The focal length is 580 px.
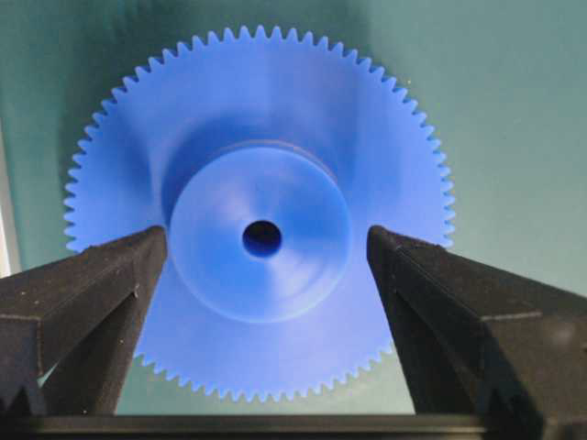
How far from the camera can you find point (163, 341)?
21.5cm

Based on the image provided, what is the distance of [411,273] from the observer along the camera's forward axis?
13.0 cm

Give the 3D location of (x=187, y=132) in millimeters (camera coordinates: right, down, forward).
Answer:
(-32, -28, 194)

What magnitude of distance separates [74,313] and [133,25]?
0.123 m

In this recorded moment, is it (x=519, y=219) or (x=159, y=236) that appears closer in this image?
(x=159, y=236)

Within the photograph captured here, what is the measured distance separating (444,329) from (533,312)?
0.019 meters

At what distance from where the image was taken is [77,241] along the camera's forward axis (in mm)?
202

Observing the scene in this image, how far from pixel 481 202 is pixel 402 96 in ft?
0.166

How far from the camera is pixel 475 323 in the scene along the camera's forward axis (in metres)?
0.099

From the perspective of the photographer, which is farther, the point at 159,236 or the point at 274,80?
the point at 274,80

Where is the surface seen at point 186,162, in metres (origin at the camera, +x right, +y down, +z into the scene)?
(-0.032, -0.018, 0.195)

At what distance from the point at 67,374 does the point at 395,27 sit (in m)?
0.150

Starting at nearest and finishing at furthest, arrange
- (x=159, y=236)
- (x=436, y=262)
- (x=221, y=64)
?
(x=436, y=262) < (x=159, y=236) < (x=221, y=64)

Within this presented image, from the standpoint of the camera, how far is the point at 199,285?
197 mm

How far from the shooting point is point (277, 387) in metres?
0.223

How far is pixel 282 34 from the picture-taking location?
0.197 metres

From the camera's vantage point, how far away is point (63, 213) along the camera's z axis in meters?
0.209

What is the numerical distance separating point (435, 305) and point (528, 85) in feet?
0.404

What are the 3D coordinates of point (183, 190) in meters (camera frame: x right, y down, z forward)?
(-0.032, -0.008, 0.190)

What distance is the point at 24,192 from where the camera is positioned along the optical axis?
207 millimetres

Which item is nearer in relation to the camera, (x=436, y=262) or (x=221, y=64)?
(x=436, y=262)

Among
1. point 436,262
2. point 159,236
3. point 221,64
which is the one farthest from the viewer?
point 221,64

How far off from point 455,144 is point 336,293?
0.069 m
